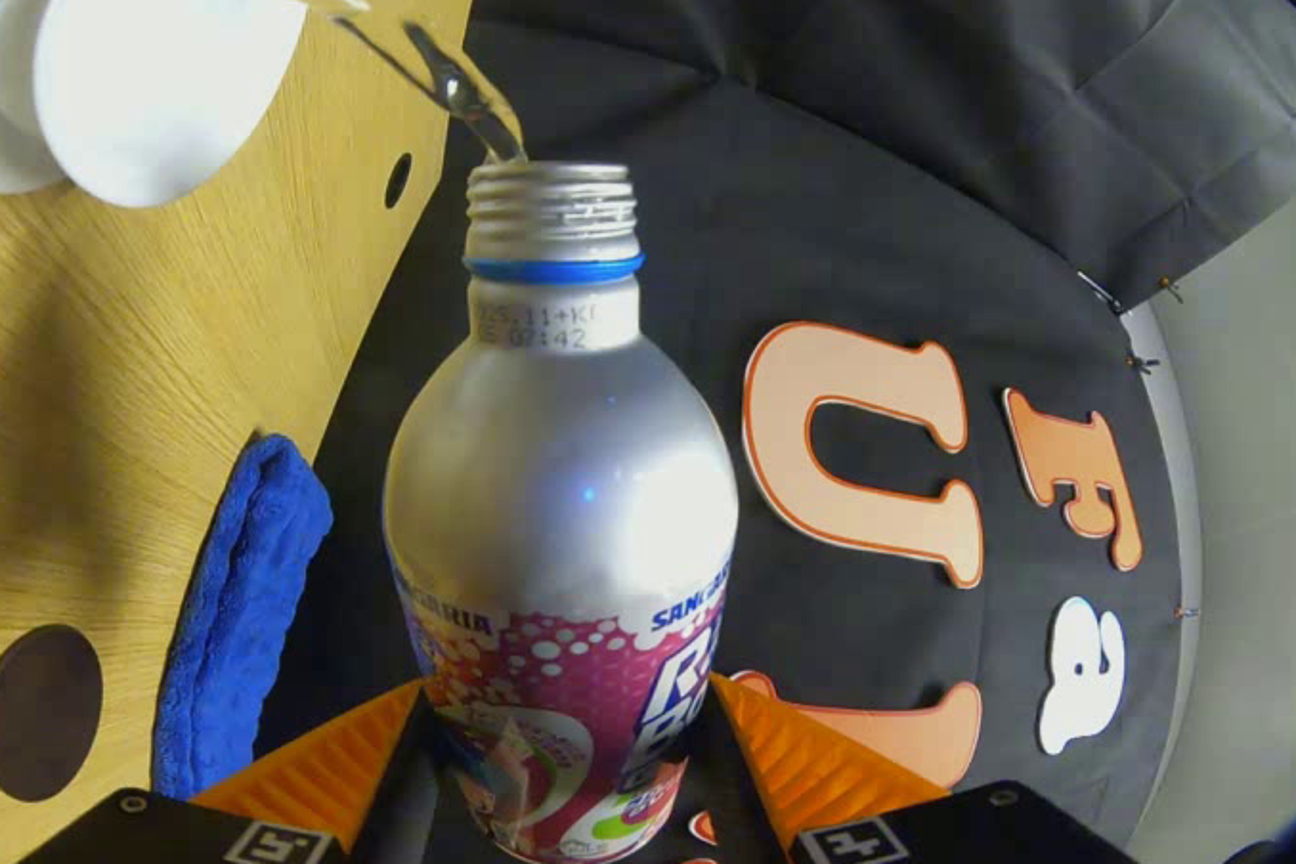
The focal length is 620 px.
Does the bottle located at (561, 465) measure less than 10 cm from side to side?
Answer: yes
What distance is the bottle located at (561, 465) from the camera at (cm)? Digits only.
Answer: 7.7
